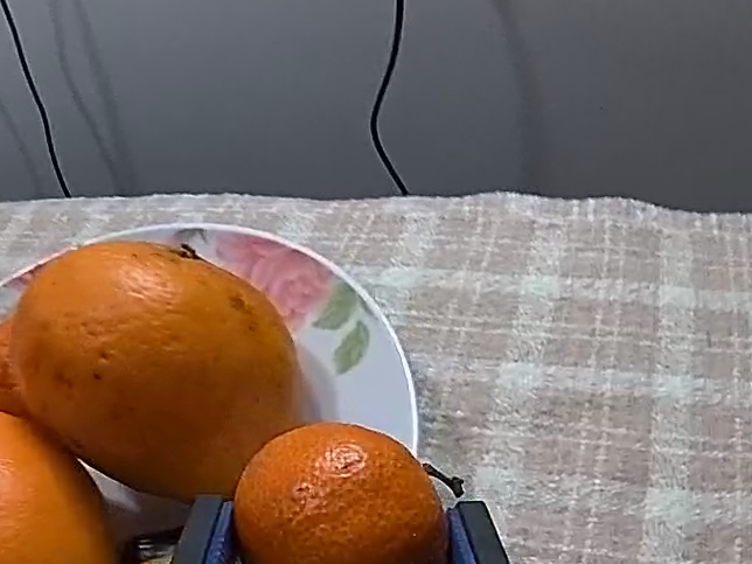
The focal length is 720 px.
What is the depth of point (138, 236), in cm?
23.5
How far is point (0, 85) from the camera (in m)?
0.48
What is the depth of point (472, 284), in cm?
23.9
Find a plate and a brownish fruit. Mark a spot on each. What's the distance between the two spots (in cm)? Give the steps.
Plate: pixel (356, 371), depth ≈ 18.6 cm
Brownish fruit: pixel (154, 361), depth ≈ 14.5 cm
Offset across the image ≈ 4.3 cm
Depth offset = 18.6 - 14.5 = 4.1 cm
Distance = √(offset across the image² + depth offset²) = √(4.3² + 4.1²) = 5.9 cm
